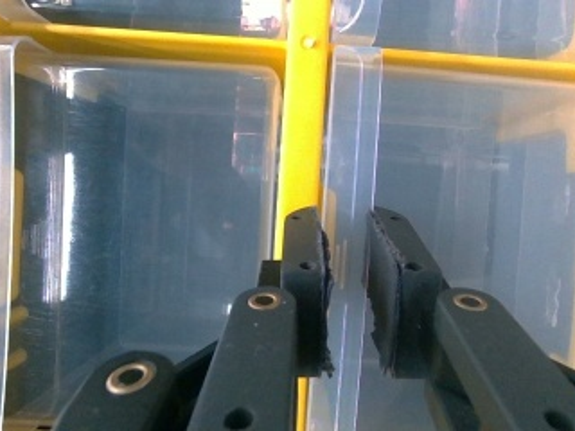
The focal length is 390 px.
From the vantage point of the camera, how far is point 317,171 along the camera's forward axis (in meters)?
0.093

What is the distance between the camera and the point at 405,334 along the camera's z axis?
7.6cm

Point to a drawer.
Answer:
[457,180]

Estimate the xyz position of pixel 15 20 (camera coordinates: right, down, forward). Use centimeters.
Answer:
(-7.6, -5.4, 11.2)

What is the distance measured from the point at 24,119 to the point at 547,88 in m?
0.140

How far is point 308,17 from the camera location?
0.092m

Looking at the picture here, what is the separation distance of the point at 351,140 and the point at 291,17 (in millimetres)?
34

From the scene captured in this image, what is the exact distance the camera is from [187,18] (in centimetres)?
9.7

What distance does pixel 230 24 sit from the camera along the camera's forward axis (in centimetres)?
9.7

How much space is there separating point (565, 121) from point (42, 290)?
149 millimetres

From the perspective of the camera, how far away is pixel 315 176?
93mm

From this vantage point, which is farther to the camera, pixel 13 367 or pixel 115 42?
pixel 13 367

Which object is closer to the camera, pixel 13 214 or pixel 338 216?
pixel 338 216

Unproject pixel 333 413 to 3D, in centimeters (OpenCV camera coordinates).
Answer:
(1.1, 4.8, 9.4)

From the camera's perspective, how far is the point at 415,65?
0.093m

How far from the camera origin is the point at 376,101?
89 millimetres
